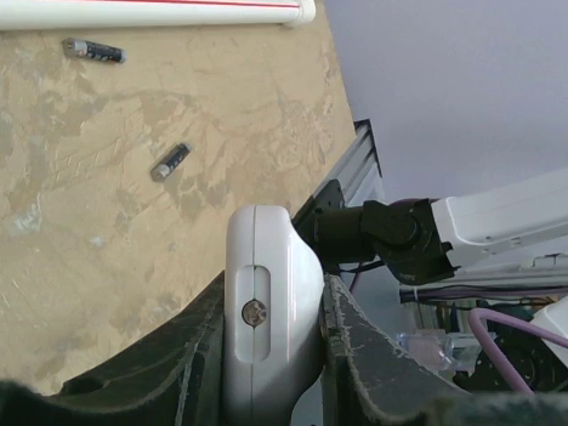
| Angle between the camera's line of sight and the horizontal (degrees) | 27 |
